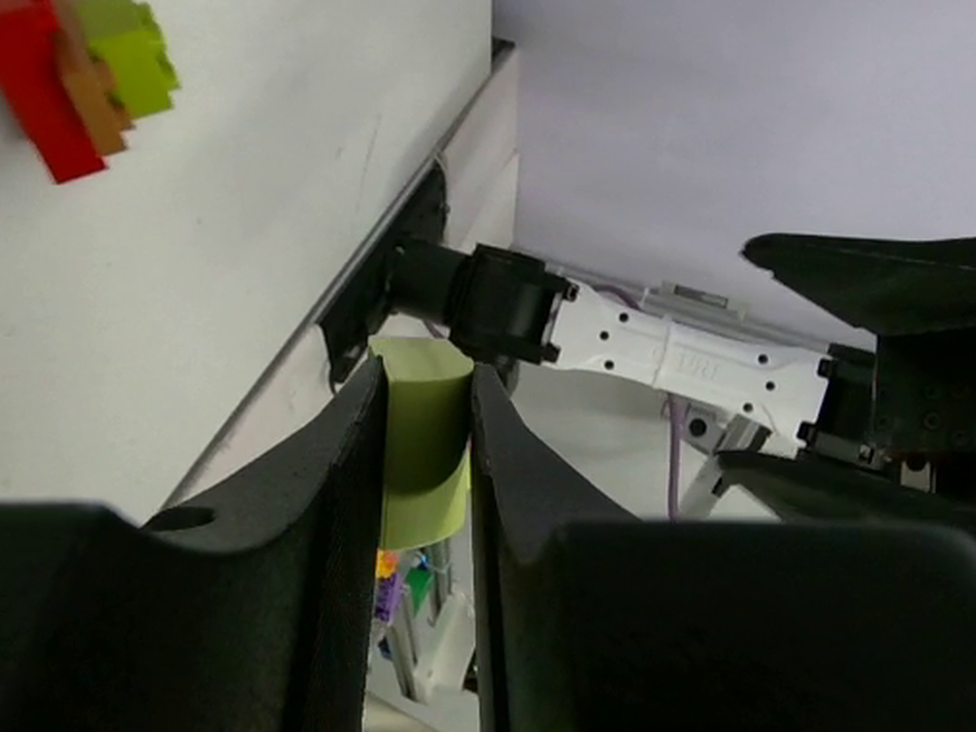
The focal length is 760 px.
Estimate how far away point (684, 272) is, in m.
0.89
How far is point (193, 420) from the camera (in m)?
0.43
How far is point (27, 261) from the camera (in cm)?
29.0
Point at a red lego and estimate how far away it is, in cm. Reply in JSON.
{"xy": [8, 16], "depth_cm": 22.0}
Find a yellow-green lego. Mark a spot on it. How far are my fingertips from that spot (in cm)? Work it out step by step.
Where the fingertips would meet: at (427, 372), depth: about 14.9 cm
Yellow-green lego: at (124, 35), depth: about 24.1 cm
Ahead = object depth - fingertip depth = 24.1 - 14.9 = 9.2 cm
Right of the fingertips: about -10.1 cm
Down from the fingertips: about -9.7 cm
Total distance = sqrt(ahead^2 + right^2 + down^2) = sqrt(9.2^2 + (-10.1)^2 + (-9.7)^2) = 16.8 cm
